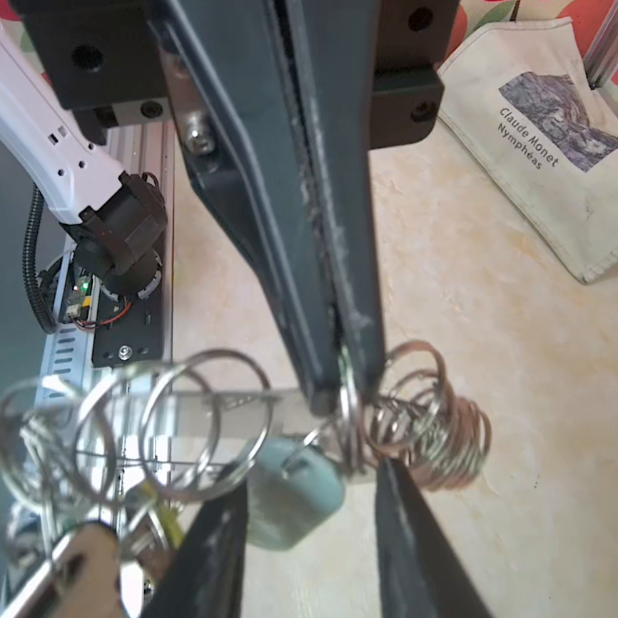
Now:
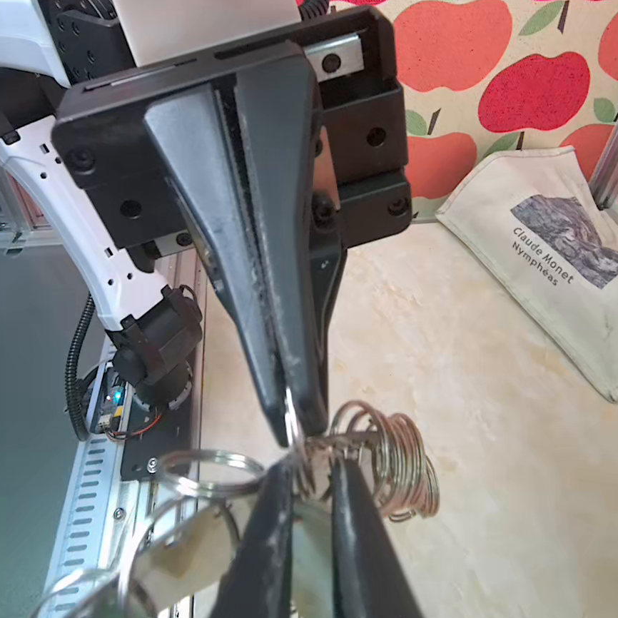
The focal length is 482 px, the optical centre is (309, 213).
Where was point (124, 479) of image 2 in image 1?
[96, 366]
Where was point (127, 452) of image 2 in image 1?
[98, 340]
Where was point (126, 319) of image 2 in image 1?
[85, 211]
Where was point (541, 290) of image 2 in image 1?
[524, 173]
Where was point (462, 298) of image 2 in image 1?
[442, 183]
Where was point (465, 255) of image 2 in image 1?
[448, 138]
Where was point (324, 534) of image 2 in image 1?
moved
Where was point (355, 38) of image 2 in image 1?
moved
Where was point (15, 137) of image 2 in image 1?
out of view
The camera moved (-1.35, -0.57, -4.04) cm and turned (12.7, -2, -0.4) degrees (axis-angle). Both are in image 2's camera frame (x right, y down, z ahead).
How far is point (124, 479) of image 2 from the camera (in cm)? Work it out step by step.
Same point in image 1: (96, 366)
Lens distortion: small, but non-square pixels can throw off triangulation
Depth by eye ≈ 50.4 cm
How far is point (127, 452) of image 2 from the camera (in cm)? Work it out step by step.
Same point in image 1: (98, 340)
Lens distortion: small, but non-square pixels can throw off triangulation
Depth by eye ≈ 52.4 cm
